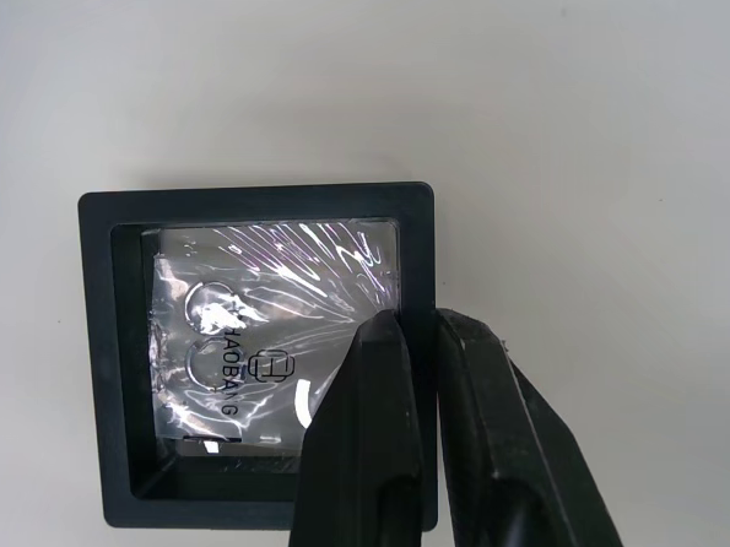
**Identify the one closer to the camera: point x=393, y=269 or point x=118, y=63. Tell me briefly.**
Point x=393, y=269, by the look of it.

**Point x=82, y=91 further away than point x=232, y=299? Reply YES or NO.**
YES

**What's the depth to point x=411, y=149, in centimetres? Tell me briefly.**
Around 10.9 centimeters.

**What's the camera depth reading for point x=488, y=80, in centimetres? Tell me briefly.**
It's roughly 10.9 centimeters from the lens.

